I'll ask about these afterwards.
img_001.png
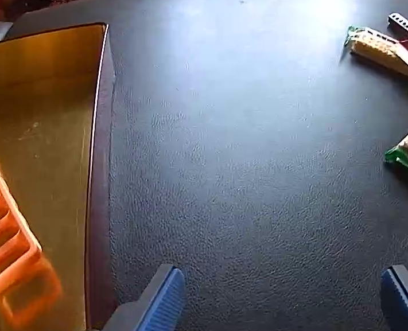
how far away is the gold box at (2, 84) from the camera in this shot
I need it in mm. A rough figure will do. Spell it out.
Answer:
three hundred seven millimetres
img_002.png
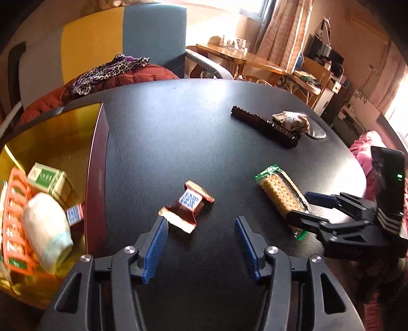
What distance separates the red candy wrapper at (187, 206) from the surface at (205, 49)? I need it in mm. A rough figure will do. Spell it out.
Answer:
one thousand one hundred forty-two millimetres
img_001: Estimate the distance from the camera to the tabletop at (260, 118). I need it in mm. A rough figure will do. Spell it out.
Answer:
two hundred eighty-six millimetres
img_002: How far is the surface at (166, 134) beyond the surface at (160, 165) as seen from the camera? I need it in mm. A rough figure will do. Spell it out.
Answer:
thirty-nine millimetres
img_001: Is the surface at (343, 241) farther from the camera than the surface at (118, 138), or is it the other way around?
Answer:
the surface at (118, 138)
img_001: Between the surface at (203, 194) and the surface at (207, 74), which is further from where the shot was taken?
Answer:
the surface at (207, 74)
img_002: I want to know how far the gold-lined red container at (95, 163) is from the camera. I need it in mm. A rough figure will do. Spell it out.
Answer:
one hundred forty-six millimetres
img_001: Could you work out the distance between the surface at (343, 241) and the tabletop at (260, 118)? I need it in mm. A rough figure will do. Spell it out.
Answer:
one hundred twenty-three millimetres
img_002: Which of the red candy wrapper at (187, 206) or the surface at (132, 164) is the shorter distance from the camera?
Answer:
the red candy wrapper at (187, 206)
